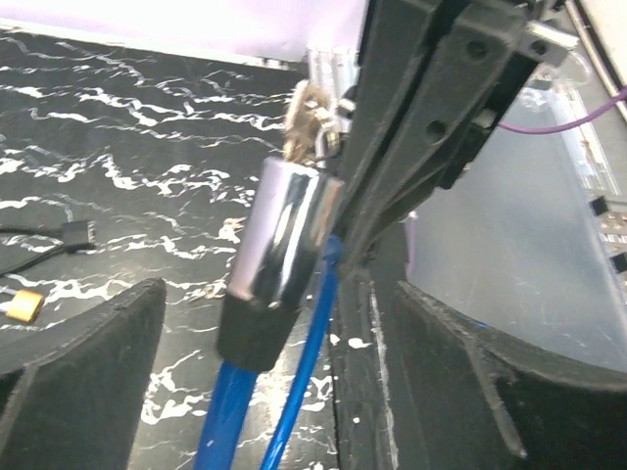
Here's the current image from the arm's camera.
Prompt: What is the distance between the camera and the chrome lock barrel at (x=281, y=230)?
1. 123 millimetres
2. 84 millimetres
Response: 1.

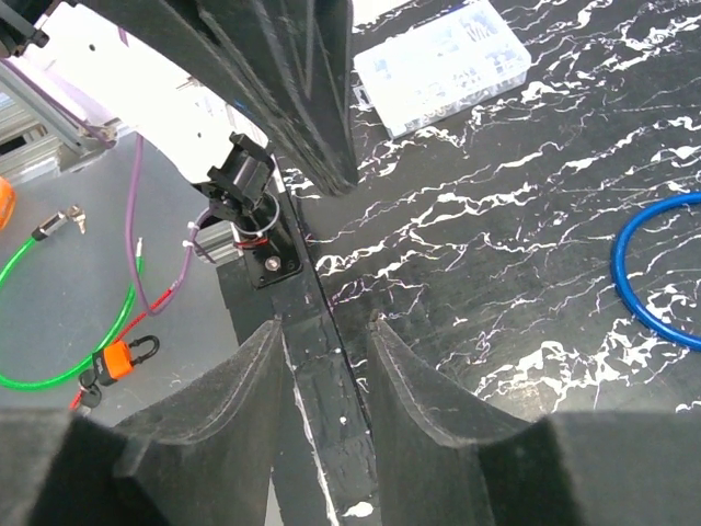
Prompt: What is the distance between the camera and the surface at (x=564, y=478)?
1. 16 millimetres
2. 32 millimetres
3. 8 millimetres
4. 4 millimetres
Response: 2.

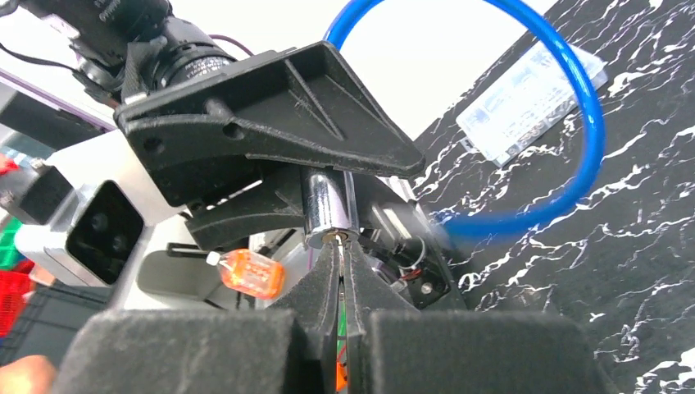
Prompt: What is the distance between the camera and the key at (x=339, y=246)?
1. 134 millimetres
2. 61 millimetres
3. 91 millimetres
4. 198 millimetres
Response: 1.

